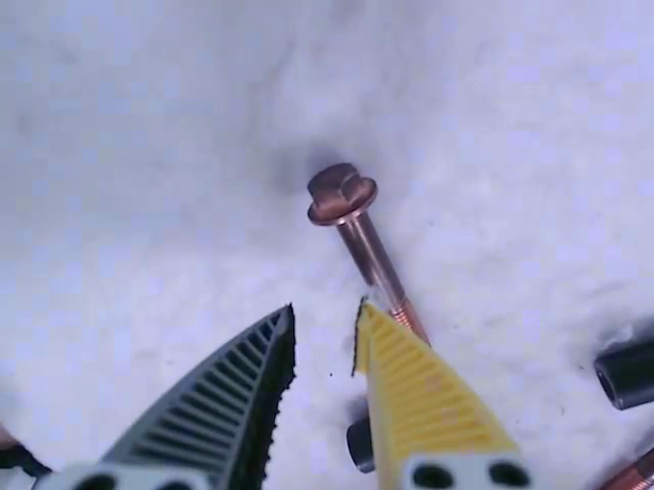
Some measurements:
Need depth of the spot at pixel 217,289 from the camera.
Answer:
15.4 cm
For the spot at pixel 556,29 and the spot at pixel 224,201, whose distance to the camera is larger?
Answer:
the spot at pixel 224,201
i need the depth for the spot at pixel 297,317
Answer:
15.9 cm
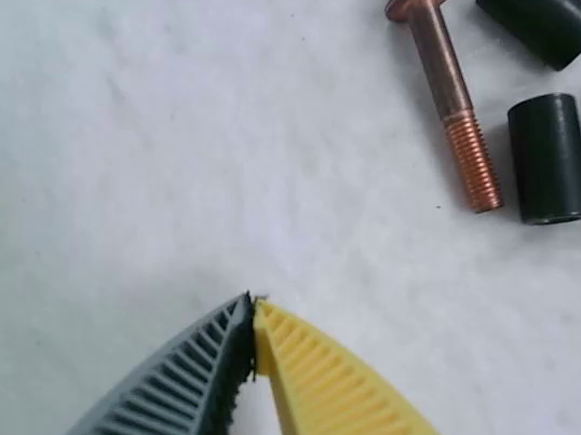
Need depth of the spot at pixel 275,105 from the camera.
Answer:
15.4 cm
For the spot at pixel 170,430 and the spot at pixel 279,325, whose distance to the camera is larger?
Answer:
the spot at pixel 279,325
i need the depth for the spot at pixel 8,52
Answer:
16.6 cm
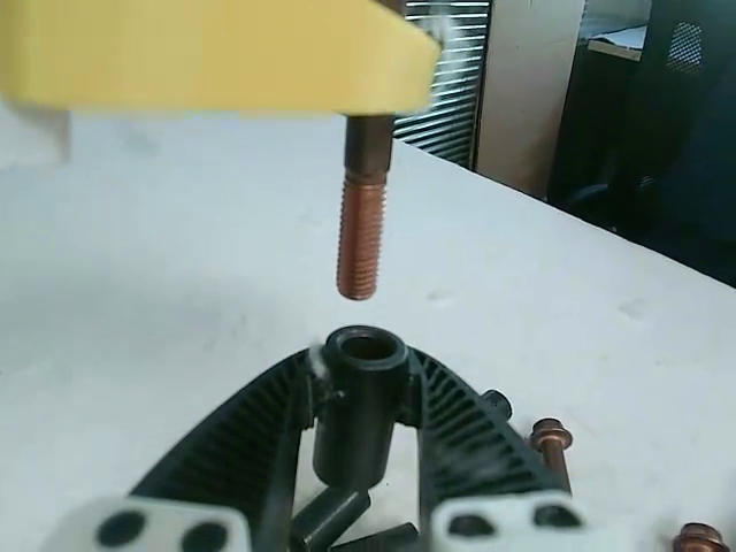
Need depth of the spot at pixel 143,294 from the camera.
Answer:
39.9 cm
For the spot at pixel 590,428 and the spot at pixel 208,273, whose distance to the camera is larger?
Answer:
the spot at pixel 208,273
i need the depth for the spot at pixel 667,206
Answer:
59.9 cm
